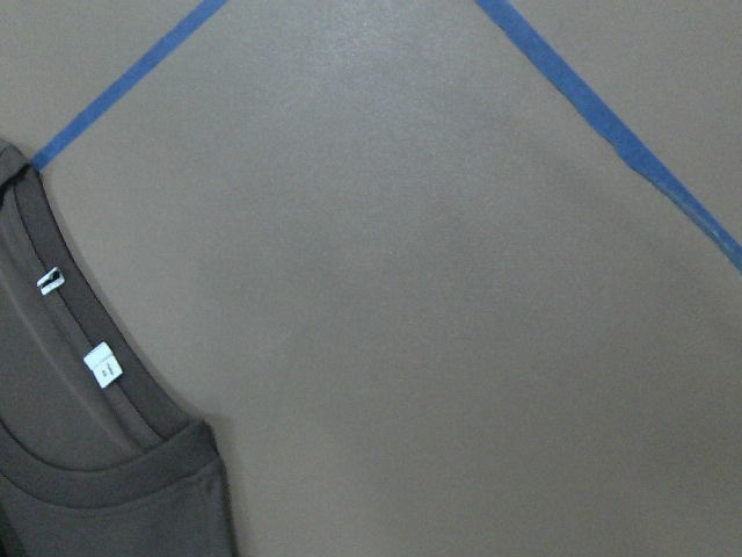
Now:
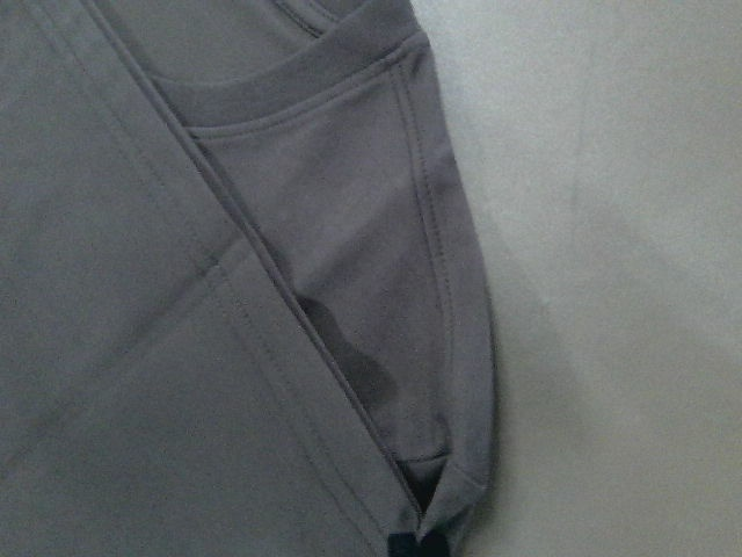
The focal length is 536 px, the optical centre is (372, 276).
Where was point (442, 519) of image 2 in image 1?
out of view
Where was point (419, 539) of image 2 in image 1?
out of view
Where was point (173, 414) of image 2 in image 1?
out of view
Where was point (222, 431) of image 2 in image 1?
out of view
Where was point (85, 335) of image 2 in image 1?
out of view
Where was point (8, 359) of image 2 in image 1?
out of view
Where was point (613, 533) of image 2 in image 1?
out of view
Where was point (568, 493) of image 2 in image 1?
out of view
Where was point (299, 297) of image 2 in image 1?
out of view
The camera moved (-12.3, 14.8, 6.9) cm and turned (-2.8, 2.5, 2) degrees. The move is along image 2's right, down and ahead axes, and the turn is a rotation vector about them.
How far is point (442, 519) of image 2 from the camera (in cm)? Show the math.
In image 1: out of view, so can't triangulate
Depth by eye ≈ 15.5 cm
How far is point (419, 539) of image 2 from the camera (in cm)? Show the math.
In image 1: out of view, so can't triangulate
Depth by eye ≈ 15.1 cm
